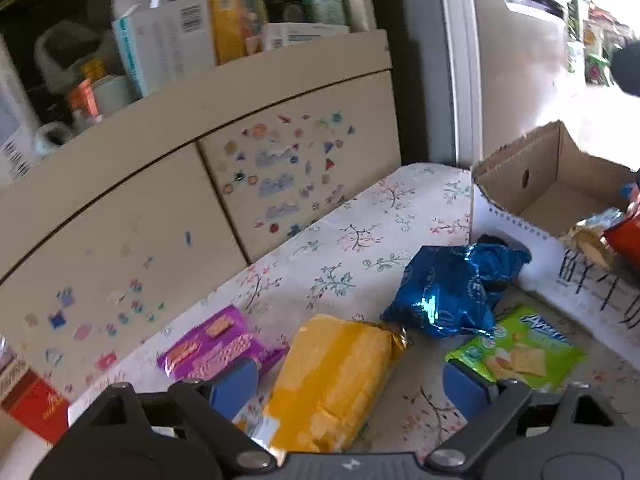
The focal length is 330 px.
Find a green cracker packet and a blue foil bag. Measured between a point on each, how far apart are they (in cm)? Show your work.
Green cracker packet: at (519, 355), depth ≈ 18.8 cm
Blue foil bag: at (448, 293), depth ≈ 19.9 cm
Difference across the image ≈ 6.1 cm
Depth difference = 19.9 − 18.8 = 1.1 cm
Total distance = √(difference across the image² + depth difference²) = √(6.1² + 1.1²) = 6.2 cm
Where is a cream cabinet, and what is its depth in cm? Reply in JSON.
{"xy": [275, 182], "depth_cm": 32.2}
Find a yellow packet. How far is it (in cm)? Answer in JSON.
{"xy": [333, 377], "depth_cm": 17.7}
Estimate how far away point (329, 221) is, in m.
0.37
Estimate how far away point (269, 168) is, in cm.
31.0
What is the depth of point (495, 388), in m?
0.10
